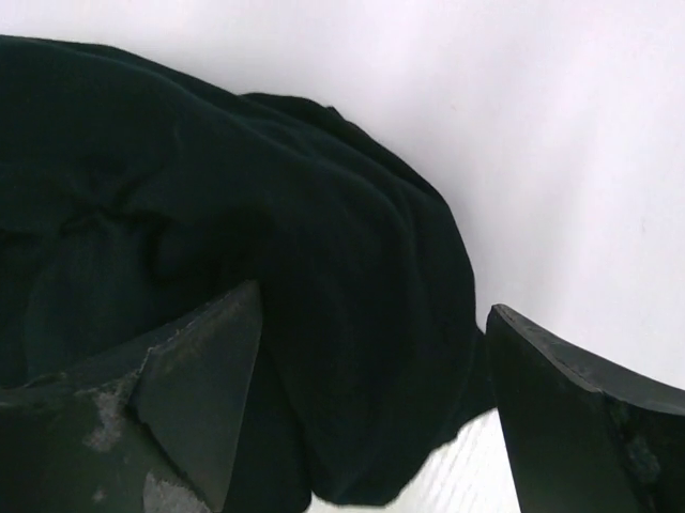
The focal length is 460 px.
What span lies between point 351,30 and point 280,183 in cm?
10.3

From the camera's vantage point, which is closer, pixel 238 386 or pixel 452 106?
pixel 238 386

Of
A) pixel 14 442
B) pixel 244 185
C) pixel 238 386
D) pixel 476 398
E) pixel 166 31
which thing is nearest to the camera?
pixel 14 442

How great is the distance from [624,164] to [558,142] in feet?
0.121

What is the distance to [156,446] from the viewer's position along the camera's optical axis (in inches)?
3.30

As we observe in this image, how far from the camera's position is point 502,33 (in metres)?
0.239

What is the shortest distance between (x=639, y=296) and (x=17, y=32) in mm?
356

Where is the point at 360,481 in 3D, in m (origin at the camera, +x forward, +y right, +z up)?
(0.222, 0.009, -0.109)

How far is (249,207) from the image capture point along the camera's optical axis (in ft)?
0.655

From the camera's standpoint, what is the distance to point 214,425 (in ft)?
0.369

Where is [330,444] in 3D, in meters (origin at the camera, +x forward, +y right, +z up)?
(0.218, -0.006, -0.088)

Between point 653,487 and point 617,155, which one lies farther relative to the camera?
point 617,155

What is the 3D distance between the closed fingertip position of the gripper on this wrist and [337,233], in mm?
66

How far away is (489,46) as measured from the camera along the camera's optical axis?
23.9 cm

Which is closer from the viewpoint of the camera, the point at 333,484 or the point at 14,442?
the point at 14,442

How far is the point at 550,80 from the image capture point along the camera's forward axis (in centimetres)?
23.6

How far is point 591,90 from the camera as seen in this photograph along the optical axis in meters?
0.235

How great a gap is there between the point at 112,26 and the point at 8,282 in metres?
0.145

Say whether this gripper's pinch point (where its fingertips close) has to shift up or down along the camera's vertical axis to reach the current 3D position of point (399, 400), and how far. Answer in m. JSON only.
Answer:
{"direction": "down", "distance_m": 0.050}

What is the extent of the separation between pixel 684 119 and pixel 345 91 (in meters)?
0.180

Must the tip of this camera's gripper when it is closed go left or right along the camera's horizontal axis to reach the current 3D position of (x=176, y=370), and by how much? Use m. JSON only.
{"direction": "left", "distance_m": 0.041}

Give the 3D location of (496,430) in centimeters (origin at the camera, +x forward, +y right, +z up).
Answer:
(23.0, 7.8, -8.9)

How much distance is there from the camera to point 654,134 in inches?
9.11

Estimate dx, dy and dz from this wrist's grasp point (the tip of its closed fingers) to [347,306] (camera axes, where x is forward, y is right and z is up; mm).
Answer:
(66, -5, -6)

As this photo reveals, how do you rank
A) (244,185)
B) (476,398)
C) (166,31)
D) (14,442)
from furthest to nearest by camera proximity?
(166,31) > (476,398) > (244,185) > (14,442)

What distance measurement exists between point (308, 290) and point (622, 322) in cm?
16.2

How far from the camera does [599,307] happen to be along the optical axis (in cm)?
22.9
